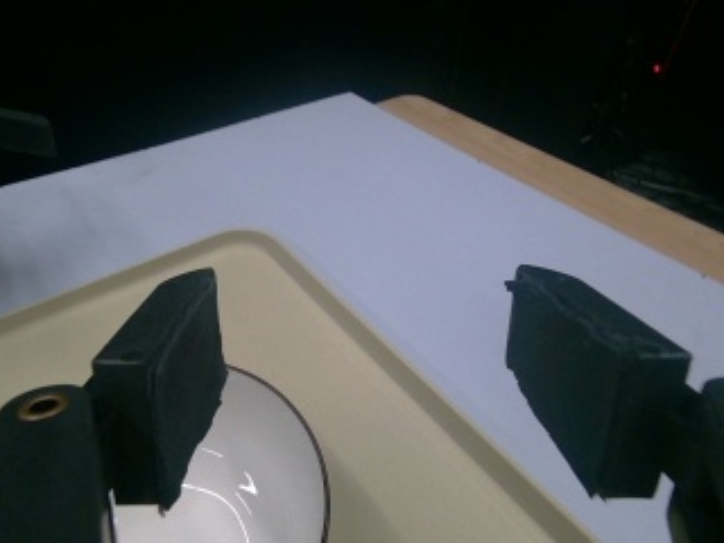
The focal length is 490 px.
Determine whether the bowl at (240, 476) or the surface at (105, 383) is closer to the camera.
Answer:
The surface at (105, 383).
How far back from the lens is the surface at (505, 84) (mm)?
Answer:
1576 millimetres.
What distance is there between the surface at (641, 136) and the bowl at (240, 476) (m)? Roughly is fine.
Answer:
2.08 metres.
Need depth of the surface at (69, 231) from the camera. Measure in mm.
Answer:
353 millimetres.
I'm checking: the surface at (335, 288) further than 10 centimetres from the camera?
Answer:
Yep.
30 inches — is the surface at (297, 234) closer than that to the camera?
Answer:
Yep.
